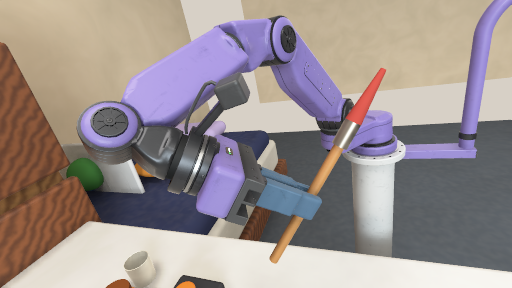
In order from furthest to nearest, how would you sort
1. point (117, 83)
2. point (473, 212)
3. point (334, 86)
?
point (117, 83) → point (473, 212) → point (334, 86)

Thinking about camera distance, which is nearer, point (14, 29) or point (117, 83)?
point (14, 29)

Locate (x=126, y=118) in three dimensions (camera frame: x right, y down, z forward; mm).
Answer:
(-113, -22, 214)

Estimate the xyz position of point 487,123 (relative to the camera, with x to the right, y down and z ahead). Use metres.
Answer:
(2.603, -0.231, 2.764)

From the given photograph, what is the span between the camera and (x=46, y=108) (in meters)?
1.583

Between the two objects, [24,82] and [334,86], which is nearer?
[334,86]

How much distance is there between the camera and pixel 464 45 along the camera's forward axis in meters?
4.075

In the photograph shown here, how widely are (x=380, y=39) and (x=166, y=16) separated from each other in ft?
12.118

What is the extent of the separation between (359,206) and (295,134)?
2810mm

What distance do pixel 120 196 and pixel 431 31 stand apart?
16.779 ft

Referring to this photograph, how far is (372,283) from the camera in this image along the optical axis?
1.910 ft

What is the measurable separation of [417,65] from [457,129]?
84.53 inches

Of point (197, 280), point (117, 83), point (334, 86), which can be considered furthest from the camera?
point (117, 83)

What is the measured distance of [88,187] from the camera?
152.5 cm

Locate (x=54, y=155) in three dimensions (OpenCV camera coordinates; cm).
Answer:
(-78.3, 4.5, 95.5)

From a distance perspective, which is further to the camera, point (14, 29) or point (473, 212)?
point (473, 212)

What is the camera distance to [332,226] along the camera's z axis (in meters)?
1.784

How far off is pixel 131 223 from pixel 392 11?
4.955 meters

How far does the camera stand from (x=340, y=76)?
16.063 ft

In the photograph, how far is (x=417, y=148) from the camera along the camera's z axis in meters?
0.696

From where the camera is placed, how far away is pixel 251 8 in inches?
192.96

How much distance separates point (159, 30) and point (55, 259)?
91.40 inches

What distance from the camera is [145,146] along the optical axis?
0.715 feet
